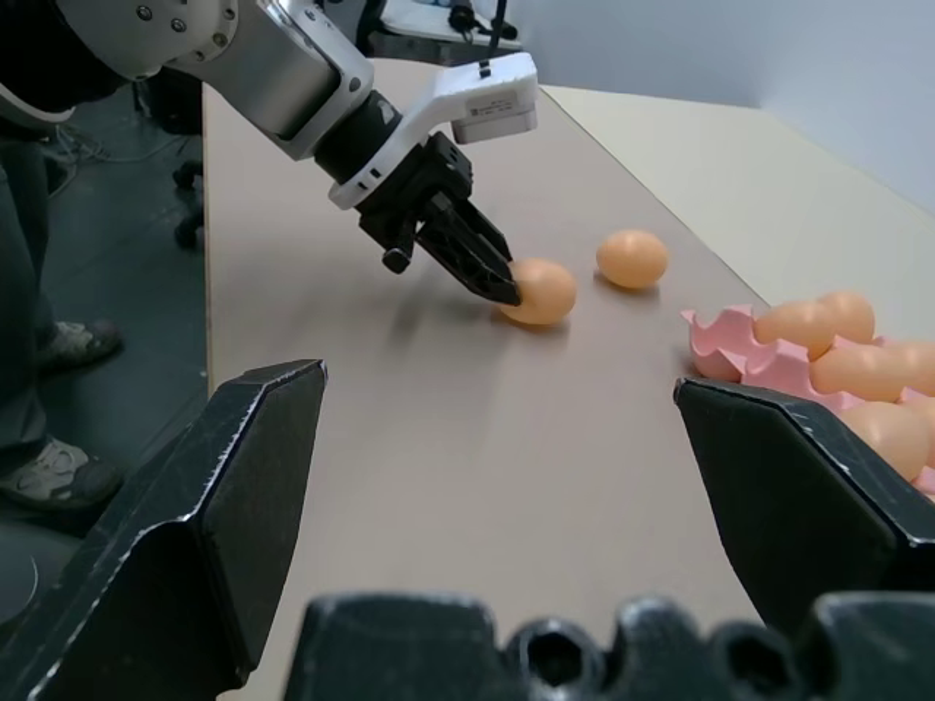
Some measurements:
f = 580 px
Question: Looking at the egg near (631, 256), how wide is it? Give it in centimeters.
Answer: 4.8 cm

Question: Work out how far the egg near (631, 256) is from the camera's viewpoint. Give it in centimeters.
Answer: 38.6 cm

